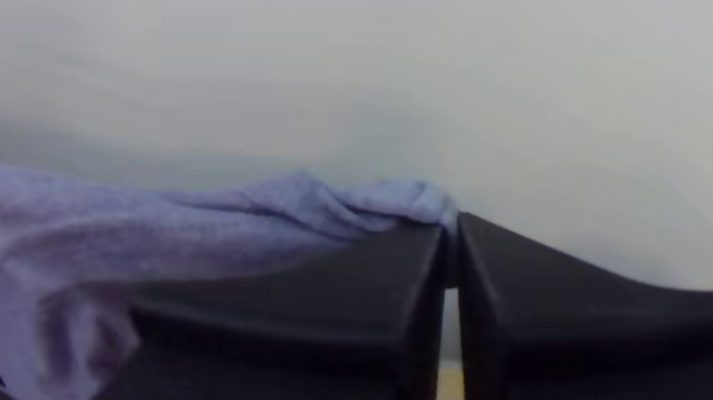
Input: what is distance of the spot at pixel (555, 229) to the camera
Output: In camera coordinates, the spot at pixel (555, 229) has a depth of 0.398 m.
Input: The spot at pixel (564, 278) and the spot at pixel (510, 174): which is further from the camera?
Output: Between the spot at pixel (564, 278) and the spot at pixel (510, 174), the object deeper in the scene is the spot at pixel (510, 174).
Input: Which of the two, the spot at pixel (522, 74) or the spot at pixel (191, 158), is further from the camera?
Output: Between the spot at pixel (191, 158) and the spot at pixel (522, 74), the one that lies farther from the camera is the spot at pixel (191, 158).
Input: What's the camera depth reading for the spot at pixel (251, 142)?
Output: The distance from the camera to the spot at pixel (251, 142) is 0.377 m.
